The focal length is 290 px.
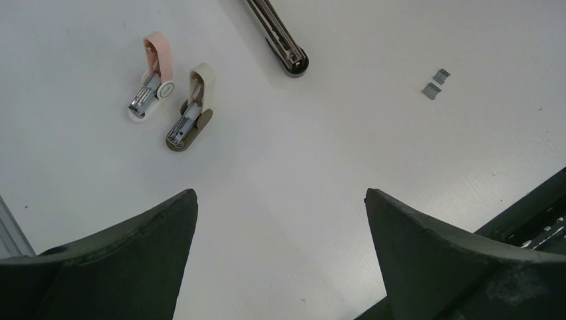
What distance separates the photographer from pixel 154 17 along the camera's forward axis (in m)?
0.356

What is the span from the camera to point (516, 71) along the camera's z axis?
338 mm

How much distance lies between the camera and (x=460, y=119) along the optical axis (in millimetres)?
336

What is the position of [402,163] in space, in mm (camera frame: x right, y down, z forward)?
(136, 1, 334)

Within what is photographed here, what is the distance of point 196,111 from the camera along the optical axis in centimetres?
32.3

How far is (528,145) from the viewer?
331 millimetres

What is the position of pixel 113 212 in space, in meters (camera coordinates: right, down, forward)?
(-0.204, 0.059, 0.339)

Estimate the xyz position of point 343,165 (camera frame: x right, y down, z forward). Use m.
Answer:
(0.067, 0.004, 0.336)

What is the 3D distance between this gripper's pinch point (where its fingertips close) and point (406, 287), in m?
0.071

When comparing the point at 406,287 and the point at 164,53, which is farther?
the point at 164,53

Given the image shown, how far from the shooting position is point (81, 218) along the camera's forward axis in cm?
34.0

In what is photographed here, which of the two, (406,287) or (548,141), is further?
(548,141)

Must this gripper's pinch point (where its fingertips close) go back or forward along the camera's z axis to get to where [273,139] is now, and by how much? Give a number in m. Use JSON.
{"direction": "forward", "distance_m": 0.191}

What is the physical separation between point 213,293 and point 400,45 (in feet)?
1.198

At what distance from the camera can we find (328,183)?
0.335 meters

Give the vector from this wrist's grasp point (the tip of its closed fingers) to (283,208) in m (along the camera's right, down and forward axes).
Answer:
(0.000, 0.036, 0.185)

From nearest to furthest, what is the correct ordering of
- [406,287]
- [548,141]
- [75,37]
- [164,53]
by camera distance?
1. [406,287]
2. [164,53]
3. [548,141]
4. [75,37]

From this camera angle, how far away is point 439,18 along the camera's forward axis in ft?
1.135

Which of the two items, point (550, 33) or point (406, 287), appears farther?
point (550, 33)

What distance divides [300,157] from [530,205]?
0.269 m

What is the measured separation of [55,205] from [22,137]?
0.094 metres

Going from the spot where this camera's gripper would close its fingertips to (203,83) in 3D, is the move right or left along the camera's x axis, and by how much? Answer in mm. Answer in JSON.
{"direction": "left", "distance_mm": 79}

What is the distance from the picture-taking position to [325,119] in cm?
34.1

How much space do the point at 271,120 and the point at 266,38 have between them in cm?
9.9

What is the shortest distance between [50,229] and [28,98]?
16.4 cm

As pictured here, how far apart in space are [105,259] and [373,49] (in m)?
0.351

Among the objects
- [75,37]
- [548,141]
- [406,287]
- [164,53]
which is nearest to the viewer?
[406,287]
